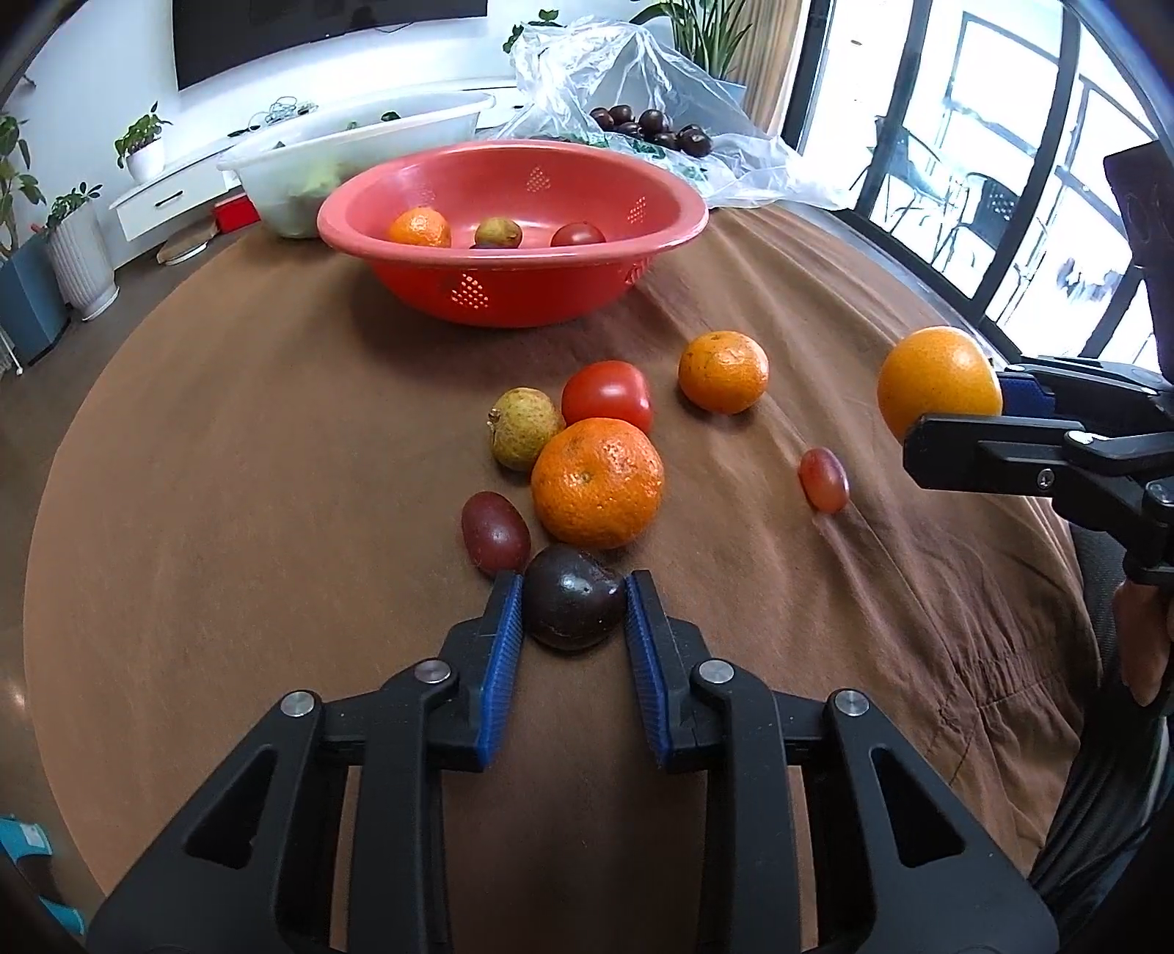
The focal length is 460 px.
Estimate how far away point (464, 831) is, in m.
0.088
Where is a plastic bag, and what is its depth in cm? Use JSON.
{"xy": [666, 84], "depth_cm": 32.3}
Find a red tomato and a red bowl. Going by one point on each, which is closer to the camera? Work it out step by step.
Red tomato: at (609, 389), depth ≈ 14.9 cm
Red bowl: at (536, 183), depth ≈ 26.3 cm
Comparison: 14.9 < 26.3
Answer: red tomato
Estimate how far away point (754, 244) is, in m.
0.297
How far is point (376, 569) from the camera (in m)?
0.131
